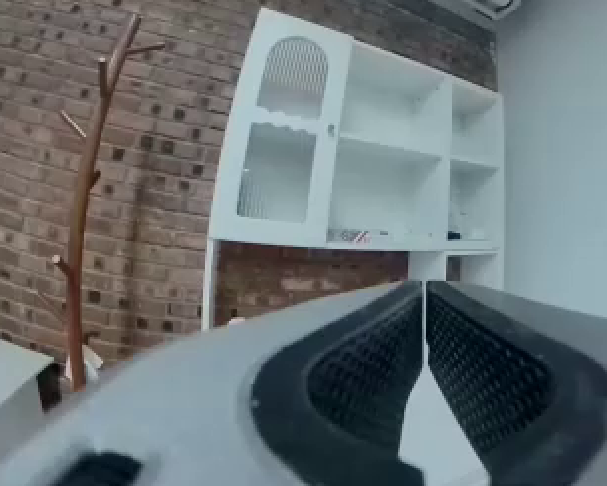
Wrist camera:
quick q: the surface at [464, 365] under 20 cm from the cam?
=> Yes
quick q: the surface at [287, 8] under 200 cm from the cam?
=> Yes
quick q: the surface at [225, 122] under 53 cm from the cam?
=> No
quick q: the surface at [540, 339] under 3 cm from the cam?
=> No
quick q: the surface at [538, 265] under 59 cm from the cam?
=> No
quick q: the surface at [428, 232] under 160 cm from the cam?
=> Yes
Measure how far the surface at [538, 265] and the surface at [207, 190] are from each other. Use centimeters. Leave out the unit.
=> 141.2
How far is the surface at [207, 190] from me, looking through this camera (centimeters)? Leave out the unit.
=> 109.0
